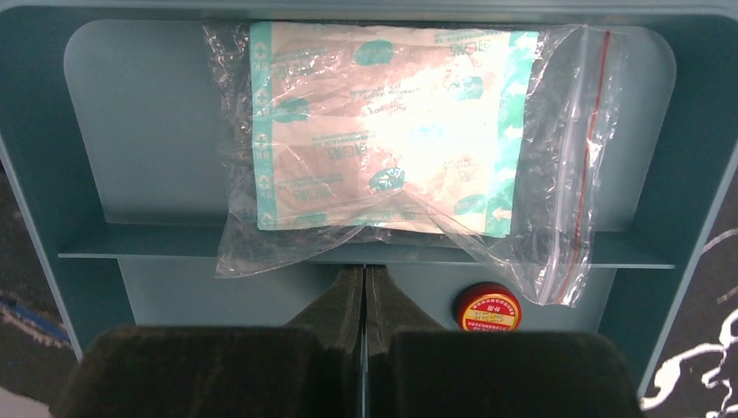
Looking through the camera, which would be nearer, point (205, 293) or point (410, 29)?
point (410, 29)

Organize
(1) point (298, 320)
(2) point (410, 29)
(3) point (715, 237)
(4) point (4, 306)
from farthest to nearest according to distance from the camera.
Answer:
(4) point (4, 306) > (3) point (715, 237) > (2) point (410, 29) > (1) point (298, 320)

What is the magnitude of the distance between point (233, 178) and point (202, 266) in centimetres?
4.7

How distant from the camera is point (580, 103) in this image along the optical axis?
0.124 metres

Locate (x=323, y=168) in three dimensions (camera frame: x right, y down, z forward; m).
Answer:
(-0.015, -0.015, 0.124)

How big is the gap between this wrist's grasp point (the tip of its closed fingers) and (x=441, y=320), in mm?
51

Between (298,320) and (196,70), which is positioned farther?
(196,70)

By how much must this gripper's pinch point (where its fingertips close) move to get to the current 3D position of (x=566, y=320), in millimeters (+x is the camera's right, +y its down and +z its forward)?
(91, 29, 20)

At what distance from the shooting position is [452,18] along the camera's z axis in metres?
0.108

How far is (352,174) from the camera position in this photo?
0.125 metres

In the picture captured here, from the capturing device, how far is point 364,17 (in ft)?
0.357

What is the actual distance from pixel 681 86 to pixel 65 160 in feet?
0.700

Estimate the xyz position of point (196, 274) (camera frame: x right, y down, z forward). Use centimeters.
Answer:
(-7.5, 2.7, 16.2)

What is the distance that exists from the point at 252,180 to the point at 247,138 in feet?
0.048

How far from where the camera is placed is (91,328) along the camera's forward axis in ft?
0.479

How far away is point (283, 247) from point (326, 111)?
0.047 m

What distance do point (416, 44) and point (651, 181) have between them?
0.102 metres

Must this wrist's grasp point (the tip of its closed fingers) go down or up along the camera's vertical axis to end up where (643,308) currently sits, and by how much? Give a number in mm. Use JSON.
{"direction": "down", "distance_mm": 18}

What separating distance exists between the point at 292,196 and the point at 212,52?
5.4 centimetres

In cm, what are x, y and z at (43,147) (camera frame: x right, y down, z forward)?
(-10.7, -2.1, 12.2)

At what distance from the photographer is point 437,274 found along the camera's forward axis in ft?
0.535

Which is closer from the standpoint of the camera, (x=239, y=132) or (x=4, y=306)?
(x=239, y=132)

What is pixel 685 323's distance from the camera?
0.574ft

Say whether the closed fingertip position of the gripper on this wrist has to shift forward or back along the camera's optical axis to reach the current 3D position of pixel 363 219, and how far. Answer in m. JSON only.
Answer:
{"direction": "back", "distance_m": 0.021}

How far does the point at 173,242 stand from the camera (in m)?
0.141

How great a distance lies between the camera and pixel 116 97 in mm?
133

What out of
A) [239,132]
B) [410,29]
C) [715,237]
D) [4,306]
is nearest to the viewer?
[410,29]
